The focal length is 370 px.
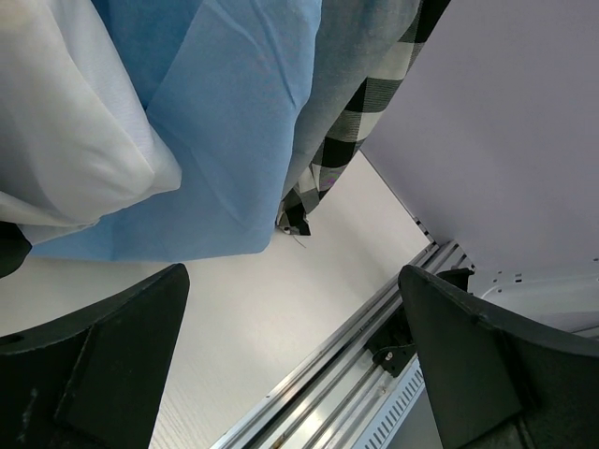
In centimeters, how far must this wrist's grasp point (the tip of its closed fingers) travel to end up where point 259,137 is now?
8.8

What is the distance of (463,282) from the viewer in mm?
531

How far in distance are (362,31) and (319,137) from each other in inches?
3.35

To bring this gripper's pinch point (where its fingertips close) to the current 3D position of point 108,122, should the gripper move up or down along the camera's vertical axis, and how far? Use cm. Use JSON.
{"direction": "up", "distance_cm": 6.1}

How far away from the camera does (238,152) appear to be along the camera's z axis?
0.699 feet

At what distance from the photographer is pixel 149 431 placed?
4.32 inches

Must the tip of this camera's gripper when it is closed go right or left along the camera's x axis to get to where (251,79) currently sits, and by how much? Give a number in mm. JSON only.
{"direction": "left", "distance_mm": 21}

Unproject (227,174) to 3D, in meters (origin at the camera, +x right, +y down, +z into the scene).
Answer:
(-0.046, -0.034, 0.231)

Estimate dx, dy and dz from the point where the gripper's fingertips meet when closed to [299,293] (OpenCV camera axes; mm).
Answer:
(-1, 81, 409)

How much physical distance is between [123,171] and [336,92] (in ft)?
0.52

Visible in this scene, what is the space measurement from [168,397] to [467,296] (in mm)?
391

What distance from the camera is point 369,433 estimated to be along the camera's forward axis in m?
0.50

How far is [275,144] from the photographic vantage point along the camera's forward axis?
0.20 m

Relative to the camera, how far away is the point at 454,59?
2.373 ft

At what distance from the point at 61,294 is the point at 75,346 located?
390 mm

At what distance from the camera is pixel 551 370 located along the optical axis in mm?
62

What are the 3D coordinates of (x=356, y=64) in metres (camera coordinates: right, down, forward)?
(0.038, -0.112, 0.248)

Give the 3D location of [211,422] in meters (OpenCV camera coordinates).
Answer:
(-0.102, 0.221, 0.410)

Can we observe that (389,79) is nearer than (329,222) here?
Yes

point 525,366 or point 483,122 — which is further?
point 483,122

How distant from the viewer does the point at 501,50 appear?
0.67m

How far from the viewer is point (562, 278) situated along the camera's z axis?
444mm

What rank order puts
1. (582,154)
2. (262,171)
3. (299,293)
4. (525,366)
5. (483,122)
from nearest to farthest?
1. (525,366)
2. (262,171)
3. (299,293)
4. (582,154)
5. (483,122)

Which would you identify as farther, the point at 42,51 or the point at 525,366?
the point at 42,51

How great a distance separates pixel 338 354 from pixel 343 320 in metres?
0.06

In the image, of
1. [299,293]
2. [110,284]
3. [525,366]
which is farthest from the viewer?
[299,293]

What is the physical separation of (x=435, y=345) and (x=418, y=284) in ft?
0.07
